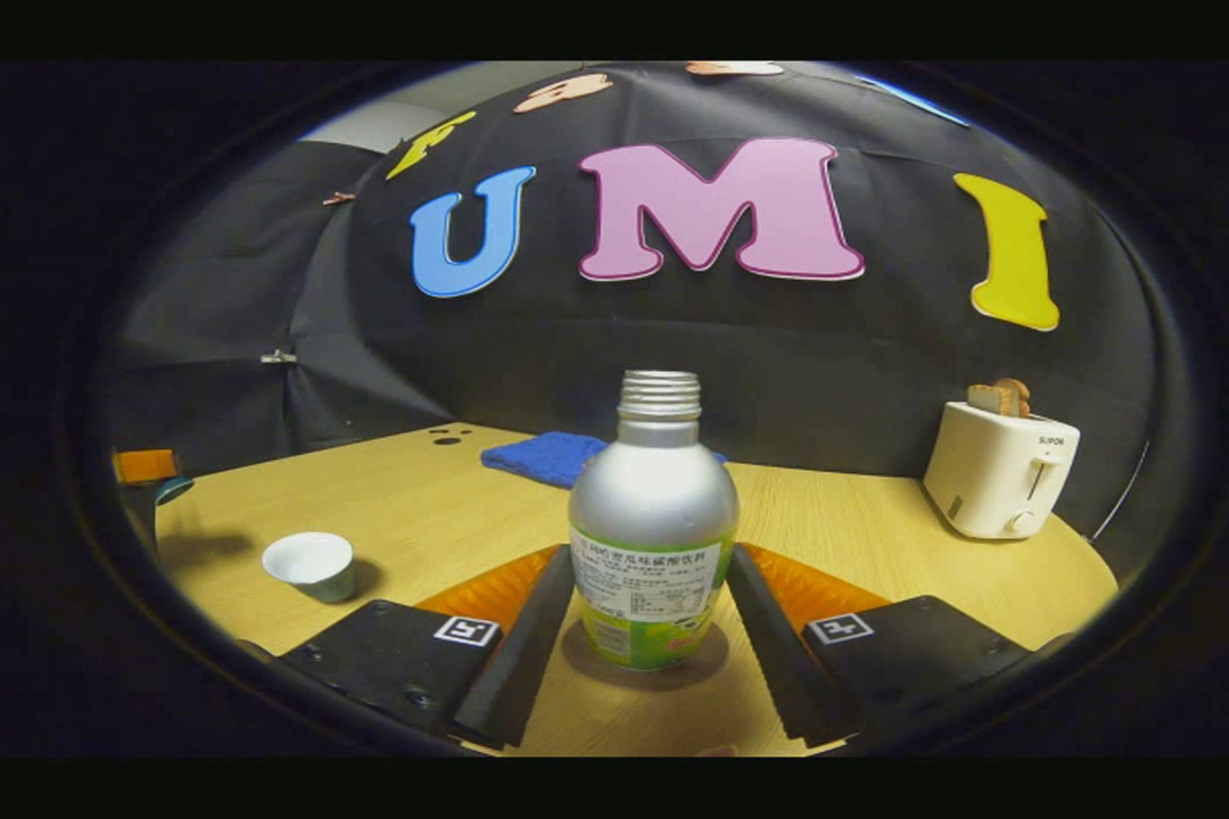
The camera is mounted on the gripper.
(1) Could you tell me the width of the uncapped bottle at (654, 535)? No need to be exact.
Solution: Looks like 6 cm.
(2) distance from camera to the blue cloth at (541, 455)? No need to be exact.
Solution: Close to 44 cm.
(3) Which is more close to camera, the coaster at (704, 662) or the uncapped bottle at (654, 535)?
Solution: The uncapped bottle.
